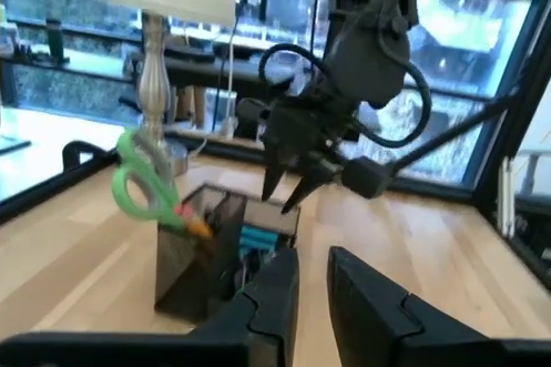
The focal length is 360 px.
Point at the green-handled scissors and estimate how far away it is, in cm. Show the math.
Pixel: (145, 170)
Edge pixels: (127, 130), (152, 218)
Size in pixels = sqrt((152 - 127)**2 + (218 - 130)**2) = 91 px
Physical size ~ 6.9 cm
Depth = focal length * physical size / size in pixels = 360 * 6.9 / 91 = 27.3 cm
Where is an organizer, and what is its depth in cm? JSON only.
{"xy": [195, 286], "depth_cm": 33.6}
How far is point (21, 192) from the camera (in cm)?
48.3
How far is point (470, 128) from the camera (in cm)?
66.5
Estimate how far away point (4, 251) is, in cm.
39.3
